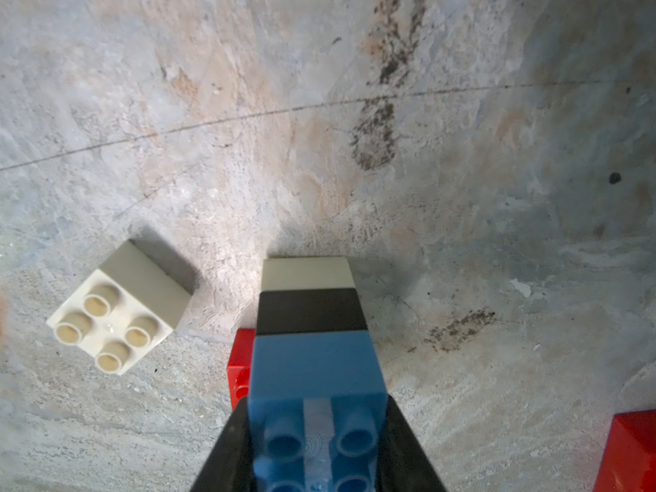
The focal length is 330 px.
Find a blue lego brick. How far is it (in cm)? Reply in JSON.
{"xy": [317, 386], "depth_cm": 7.9}
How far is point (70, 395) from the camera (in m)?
0.154
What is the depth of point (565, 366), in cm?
15.0
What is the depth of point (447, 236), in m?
0.126
